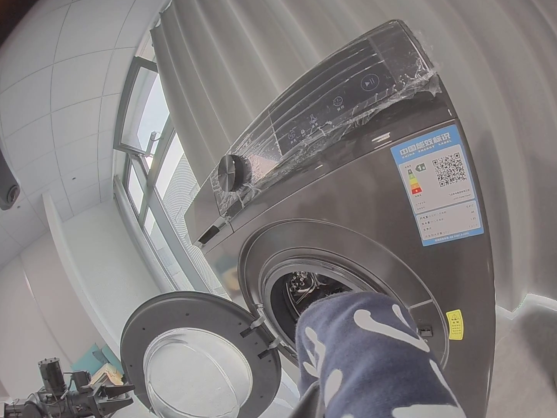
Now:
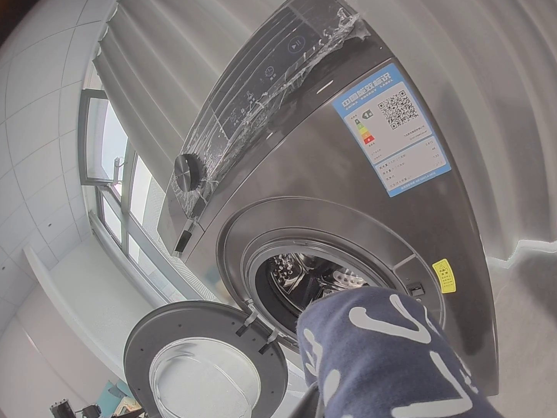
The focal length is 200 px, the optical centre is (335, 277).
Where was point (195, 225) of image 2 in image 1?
[226, 224]
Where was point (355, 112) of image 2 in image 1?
[410, 162]
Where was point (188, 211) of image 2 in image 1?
[222, 209]
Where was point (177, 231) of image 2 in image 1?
[205, 223]
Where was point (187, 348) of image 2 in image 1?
[189, 337]
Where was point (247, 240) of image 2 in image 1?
[273, 250]
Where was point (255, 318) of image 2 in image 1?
[261, 323]
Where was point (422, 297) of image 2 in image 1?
[430, 339]
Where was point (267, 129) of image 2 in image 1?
[319, 160]
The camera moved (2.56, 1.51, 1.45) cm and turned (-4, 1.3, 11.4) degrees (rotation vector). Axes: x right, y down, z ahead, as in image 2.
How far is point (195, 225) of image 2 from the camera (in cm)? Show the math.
In image 1: (226, 224)
Lens distortion: too large to triangulate
Depth ≈ 32.0 cm
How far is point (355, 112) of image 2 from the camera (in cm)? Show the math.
In image 1: (410, 162)
Lens distortion: too large to triangulate
Depth ≈ 14.9 cm
